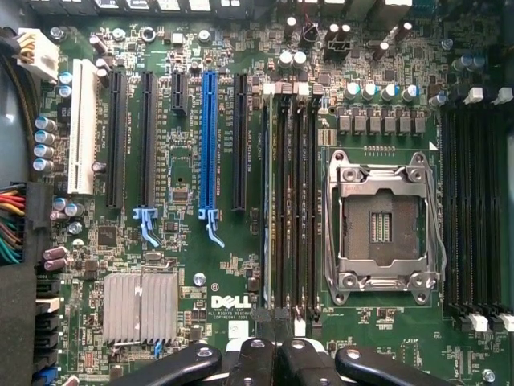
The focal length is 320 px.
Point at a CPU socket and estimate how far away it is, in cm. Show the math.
Position in the image: (382, 237)
Opposite edges: (384, 165), (384, 290)
Size in pixels = 290 - 165 = 125 px
True size ≈ 8.4 cm
Depth = focal length · true size / size in pixels = 320 · 8.4 / 125 = 21.5 cm
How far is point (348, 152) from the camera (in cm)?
21.7
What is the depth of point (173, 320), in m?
0.203
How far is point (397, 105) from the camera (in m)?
0.220
